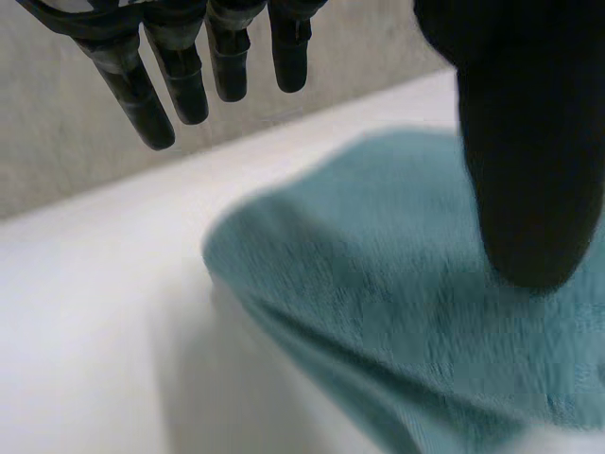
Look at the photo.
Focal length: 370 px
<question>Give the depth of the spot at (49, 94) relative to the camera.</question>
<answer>0.524 meters</answer>
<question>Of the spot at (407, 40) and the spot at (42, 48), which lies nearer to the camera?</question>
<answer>the spot at (42, 48)</answer>
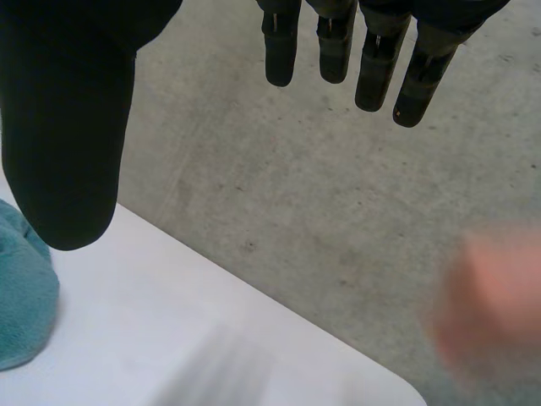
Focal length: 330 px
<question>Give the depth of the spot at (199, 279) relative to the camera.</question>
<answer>0.632 meters</answer>
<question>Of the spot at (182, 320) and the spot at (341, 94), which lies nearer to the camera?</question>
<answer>the spot at (182, 320)</answer>
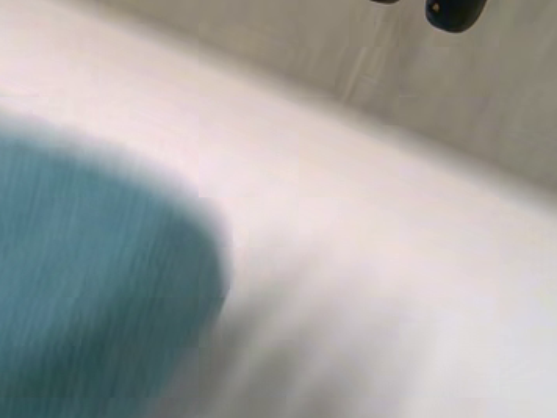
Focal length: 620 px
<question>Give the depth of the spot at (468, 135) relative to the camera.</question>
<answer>0.619 meters</answer>
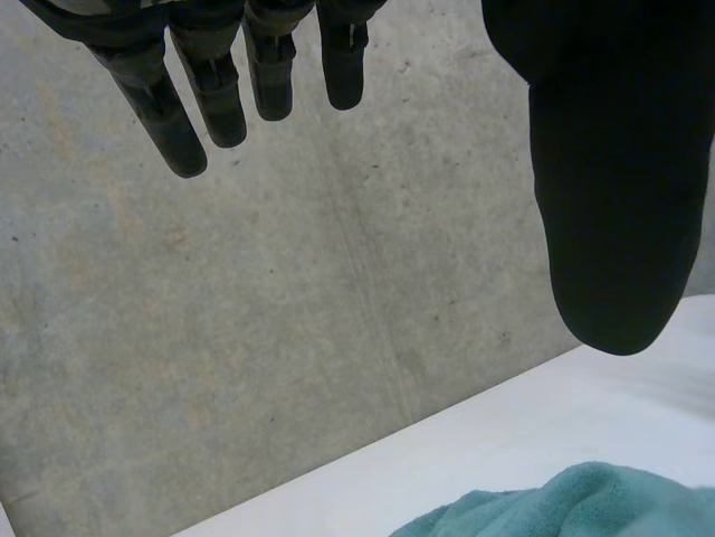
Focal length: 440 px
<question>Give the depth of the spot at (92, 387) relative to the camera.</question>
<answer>0.609 meters</answer>
